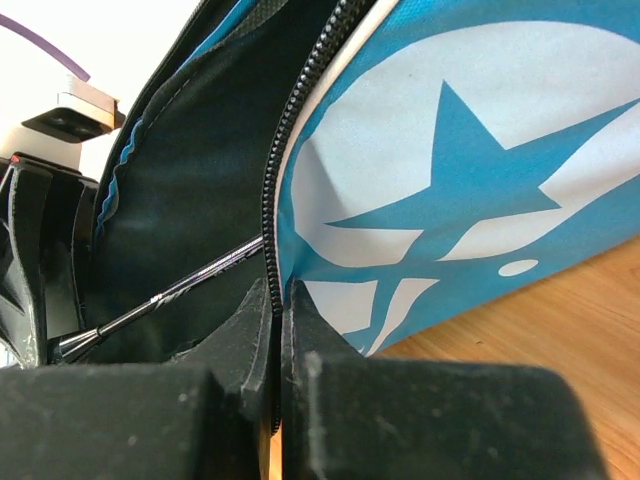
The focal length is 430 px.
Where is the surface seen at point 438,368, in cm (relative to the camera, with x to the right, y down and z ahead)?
(0.9, 1.0, 3.5)

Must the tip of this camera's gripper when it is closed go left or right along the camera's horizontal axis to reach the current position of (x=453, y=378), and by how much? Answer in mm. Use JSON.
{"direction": "right", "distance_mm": 32}

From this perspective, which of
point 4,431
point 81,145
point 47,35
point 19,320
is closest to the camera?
point 4,431

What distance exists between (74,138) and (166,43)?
0.559 m

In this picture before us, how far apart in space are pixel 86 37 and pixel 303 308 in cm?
76.2

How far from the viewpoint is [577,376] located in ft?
0.658

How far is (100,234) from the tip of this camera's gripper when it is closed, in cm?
18.4

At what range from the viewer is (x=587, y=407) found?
0.194 meters

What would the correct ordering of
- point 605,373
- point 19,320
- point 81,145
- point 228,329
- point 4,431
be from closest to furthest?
point 4,431 → point 228,329 → point 605,373 → point 19,320 → point 81,145

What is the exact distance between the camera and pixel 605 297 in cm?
20.7

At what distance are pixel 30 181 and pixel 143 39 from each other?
0.587 metres

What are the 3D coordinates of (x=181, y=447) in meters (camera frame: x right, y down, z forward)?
(-0.010, 0.015, 0.030)

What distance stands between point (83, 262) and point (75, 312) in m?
0.037

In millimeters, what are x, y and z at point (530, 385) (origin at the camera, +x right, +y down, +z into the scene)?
(16, 11, 35)

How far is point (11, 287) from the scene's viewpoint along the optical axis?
0.244m

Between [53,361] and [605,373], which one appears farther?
[53,361]

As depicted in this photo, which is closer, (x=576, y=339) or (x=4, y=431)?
(x=4, y=431)

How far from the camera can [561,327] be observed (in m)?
0.213

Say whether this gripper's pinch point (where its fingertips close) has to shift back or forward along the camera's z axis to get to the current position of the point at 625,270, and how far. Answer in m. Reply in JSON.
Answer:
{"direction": "forward", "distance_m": 0.058}

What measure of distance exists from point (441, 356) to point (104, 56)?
0.731 meters

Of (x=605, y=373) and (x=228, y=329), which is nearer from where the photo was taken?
(x=228, y=329)

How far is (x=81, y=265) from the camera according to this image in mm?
279

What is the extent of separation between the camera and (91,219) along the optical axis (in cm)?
28.2

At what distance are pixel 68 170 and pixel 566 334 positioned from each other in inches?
12.08

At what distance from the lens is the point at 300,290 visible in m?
0.128

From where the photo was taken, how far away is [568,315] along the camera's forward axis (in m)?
0.212

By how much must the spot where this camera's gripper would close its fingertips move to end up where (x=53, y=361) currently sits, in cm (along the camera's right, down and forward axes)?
(-14.1, 5.7, 9.7)
